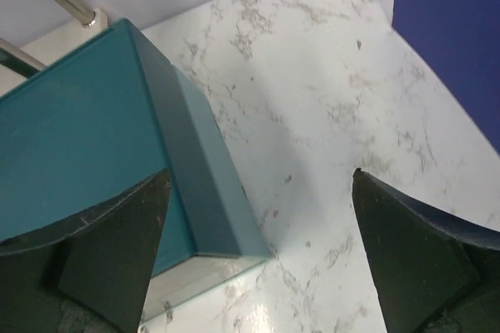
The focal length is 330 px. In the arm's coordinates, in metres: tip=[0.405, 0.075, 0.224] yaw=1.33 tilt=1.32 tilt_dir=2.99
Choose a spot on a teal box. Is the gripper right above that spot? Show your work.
Teal box: pixel (111, 115)
Spot straight below the gripper: (329, 237)
Offset right in the image ≈ -0.145 m
Offset up in the image ≈ 0.084 m
Image right, in the arm's axes = (cos(yaw), sin(yaw)) = (cos(1.33), sin(1.33)) = (0.238, 0.971)
Image up, in the arm's axes = (-sin(yaw), cos(yaw)) = (-0.971, 0.238)
Move = offset right * image right + offset up * image up = -0.145 * (0.238, 0.971) + 0.084 * (-0.971, 0.238) = (-0.116, -0.121) m
Goal = tip + move = (0.405, 0.075) + (-0.116, -0.121) = (0.289, -0.046) m
Distance to move = sqrt((-0.116)^2 + (-0.121)^2) = 0.168 m
Lined up (within 0.02 m)? 0.168 >= 0.02, so no
